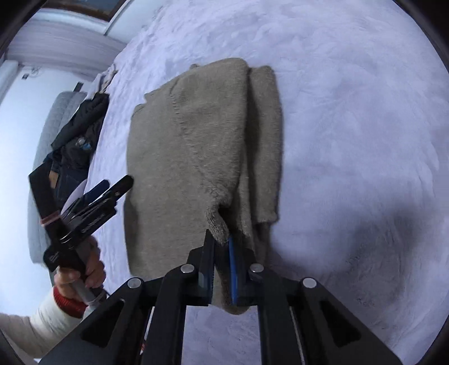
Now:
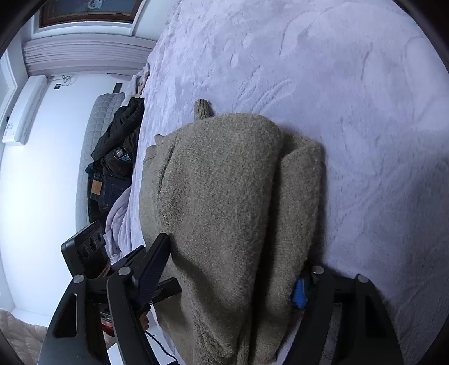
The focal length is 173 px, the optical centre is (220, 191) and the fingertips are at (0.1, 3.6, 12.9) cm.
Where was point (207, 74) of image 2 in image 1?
[201, 52]
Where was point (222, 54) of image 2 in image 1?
[216, 40]
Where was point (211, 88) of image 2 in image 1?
[204, 58]
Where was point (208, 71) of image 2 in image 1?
[202, 51]
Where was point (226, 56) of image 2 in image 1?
[219, 41]
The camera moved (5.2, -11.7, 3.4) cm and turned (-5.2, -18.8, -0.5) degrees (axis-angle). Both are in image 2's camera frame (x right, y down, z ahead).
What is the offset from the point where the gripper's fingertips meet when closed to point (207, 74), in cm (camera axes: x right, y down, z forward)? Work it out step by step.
Same point in image 1: (201, 52)
Lens distortion: too large to triangulate
Depth by eye ~ 15.5 cm
Right of the camera ~ -1.4 cm
Down from the camera ~ -12.5 cm
From the fingertips = (right, down, depth) - fingertips = (-1.4, -12.5, 15.5) - (0.1, 3.6, 12.9) = (-1.5, -16.1, 2.6) cm
Between the fingers? no
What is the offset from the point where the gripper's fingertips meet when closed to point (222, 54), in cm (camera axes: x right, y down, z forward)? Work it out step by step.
Same point in image 1: (216, 40)
Lens distortion: noticeable, but triangulation still works here
Corrected for the turn = (216, 40) rotated by (5.2, 18.8, 0.5) degrees = (279, 1)
Shift in x = 279 - 222 = 57 px
Pixels from centre = 279 - 220 = 59 px
Depth = (focal length * move right - pixels from centre * move ahead) / shift = (173 * 5.2 - 59 * 3.4) / 57 = (899.6 - 200.6) / 57 = 699 / 57 = 12.3 cm
Right of the camera ~ 0.2 cm
Down from the camera ~ -12.6 cm
From the fingertips = (right, down, depth) - fingertips = (0.2, -12.6, 12.3) - (0.1, 3.6, 12.9) = (0.1, -16.2, -0.6) cm
Between the fingers? no
